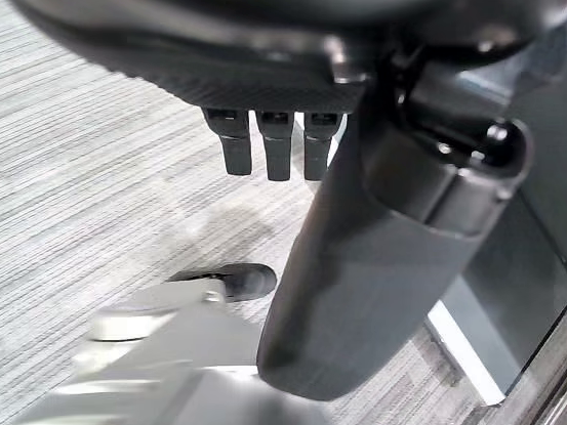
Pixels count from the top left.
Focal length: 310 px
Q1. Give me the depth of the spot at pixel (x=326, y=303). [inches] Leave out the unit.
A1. 3.0

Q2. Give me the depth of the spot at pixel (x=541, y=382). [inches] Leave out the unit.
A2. 25.7

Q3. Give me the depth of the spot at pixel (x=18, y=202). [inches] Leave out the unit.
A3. 20.8

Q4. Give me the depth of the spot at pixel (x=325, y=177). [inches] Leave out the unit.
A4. 2.7

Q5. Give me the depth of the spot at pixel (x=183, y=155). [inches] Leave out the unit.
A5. 23.1

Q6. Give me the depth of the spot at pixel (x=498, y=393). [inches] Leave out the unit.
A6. 18.6

